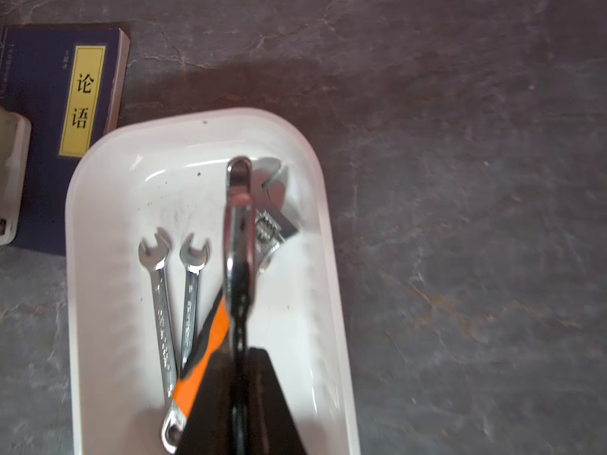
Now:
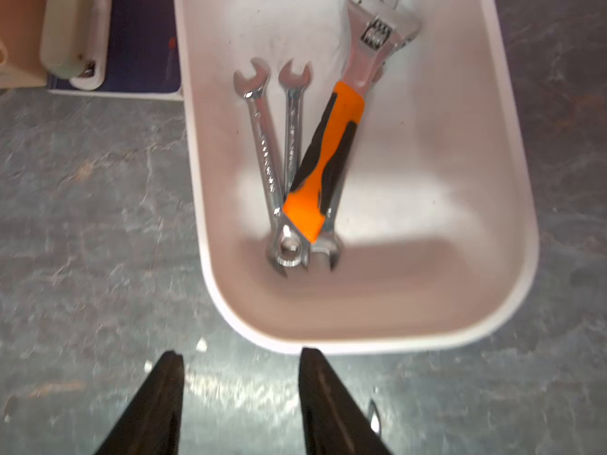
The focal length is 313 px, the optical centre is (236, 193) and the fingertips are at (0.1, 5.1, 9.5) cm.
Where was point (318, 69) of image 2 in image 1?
[215, 248]
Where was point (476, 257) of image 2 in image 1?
[336, 452]
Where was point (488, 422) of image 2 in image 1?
out of view
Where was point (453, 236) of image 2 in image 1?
[325, 424]
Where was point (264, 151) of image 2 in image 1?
[161, 327]
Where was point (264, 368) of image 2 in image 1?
out of view
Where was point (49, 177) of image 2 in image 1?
out of view
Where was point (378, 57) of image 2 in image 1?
[264, 252]
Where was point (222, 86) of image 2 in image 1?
[126, 252]
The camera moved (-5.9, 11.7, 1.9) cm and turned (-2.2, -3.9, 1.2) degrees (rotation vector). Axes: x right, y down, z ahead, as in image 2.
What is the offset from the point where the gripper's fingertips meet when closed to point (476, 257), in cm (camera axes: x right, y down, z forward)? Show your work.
In image 1: (336, 452)
Lens distortion: small
Without the rotation = (336, 452) rotated by (2.2, 3.9, -1.2) degrees = (362, 436)
Parallax in y = 436 - 257 = 179 px
Pixels from centre = 436 - 193 = 243 px
Depth = (focal length * move down - pixels from centre * move ahead) / parallax = (313 * 11.7 - 243 * 1.9) / 179 = (3662.1 - 461.7) / 179 = 3200.4 / 179 = 17.9 cm
Right of the camera ≈ 13.8 cm
Down from the camera ≈ 3.4 cm
Offset = (right, down, depth) - fingertips = (13.8, 3.4, 17.9) - (0.1, 5.1, 9.5) = (13.7, -1.7, 8.4) cm
Between the fingers? no
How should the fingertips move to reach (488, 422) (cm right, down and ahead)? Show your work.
In image 1: out of view, so can't triangulate
Depth ≈ 20.0 cm
Right of the camera ≈ 16.2 cm
Down from the camera ≈ 13.7 cm
Offset = (right, down, depth) - fingertips = (16.2, 13.7, 20.0) - (0.1, 5.1, 9.5) = (16.1, 8.6, 10.5) cm
Between the fingers? no
